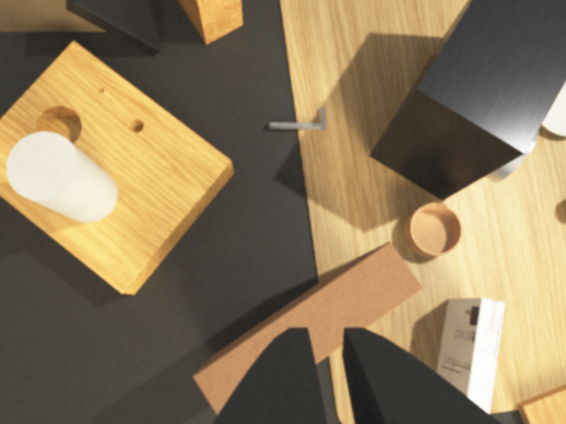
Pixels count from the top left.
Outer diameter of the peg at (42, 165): 4.3 centimetres
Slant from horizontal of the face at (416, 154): 90°
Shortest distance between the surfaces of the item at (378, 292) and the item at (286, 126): 11.3 centimetres
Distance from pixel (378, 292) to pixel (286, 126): 17.8 centimetres
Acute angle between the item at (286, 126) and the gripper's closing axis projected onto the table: 1°
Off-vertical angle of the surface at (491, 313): 90°
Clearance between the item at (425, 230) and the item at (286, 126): 10.2 centimetres
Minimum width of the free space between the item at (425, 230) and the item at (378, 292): 4.4 centimetres
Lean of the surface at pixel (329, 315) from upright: 90°
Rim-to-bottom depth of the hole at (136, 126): 1.0 centimetres
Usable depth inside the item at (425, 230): 1.3 centimetres
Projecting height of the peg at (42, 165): 6.8 centimetres
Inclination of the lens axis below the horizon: 77°
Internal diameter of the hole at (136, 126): 1.1 centimetres
